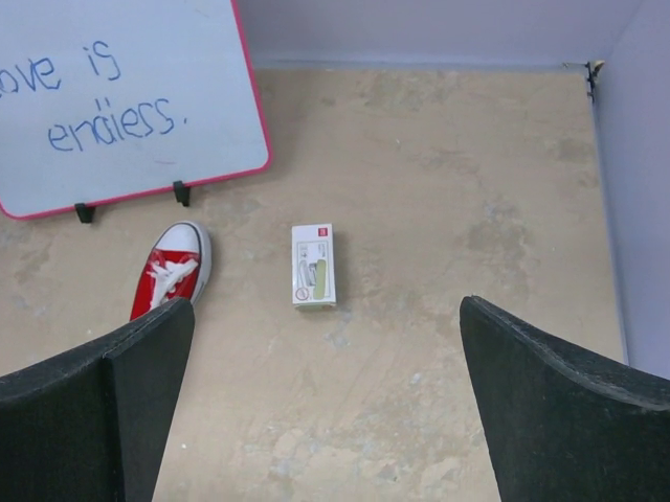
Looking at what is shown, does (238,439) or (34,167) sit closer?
(238,439)

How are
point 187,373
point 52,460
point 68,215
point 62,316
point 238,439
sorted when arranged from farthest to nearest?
point 68,215
point 62,316
point 187,373
point 238,439
point 52,460

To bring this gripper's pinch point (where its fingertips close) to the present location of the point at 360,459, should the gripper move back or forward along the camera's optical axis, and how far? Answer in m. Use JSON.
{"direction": "forward", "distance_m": 0.380}

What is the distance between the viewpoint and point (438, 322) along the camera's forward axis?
0.58m

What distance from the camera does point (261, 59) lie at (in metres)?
0.78

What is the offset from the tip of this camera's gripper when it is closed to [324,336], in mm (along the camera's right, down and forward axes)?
(-11, 93, 441)

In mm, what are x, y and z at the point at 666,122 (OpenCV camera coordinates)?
(384, -149, 528)

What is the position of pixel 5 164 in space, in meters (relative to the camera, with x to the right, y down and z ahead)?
(-0.471, -0.123, 0.640)

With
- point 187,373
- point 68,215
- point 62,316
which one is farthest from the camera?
point 68,215

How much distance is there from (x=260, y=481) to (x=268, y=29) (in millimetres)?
666

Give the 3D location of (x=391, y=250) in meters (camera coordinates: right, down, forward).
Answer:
(0.077, 0.000, 0.629)

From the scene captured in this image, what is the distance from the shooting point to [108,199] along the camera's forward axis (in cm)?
66.9

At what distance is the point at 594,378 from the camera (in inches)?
3.19

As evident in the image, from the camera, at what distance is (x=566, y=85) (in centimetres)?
71.2

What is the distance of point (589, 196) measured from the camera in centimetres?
63.6

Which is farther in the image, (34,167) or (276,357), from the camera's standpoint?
(34,167)

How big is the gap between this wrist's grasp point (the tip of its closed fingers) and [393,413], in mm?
442

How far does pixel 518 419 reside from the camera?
104mm

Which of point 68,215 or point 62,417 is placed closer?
point 62,417

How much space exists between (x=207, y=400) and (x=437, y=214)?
0.40 metres

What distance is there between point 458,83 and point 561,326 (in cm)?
40.8

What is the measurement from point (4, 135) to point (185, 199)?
259 mm

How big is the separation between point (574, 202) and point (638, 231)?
3.73 inches

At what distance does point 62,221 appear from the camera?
693 mm

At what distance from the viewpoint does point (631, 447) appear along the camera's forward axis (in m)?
0.07

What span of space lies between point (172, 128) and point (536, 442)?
2.081ft

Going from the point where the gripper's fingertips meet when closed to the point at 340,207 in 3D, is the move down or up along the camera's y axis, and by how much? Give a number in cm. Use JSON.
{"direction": "up", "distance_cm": 8.0}
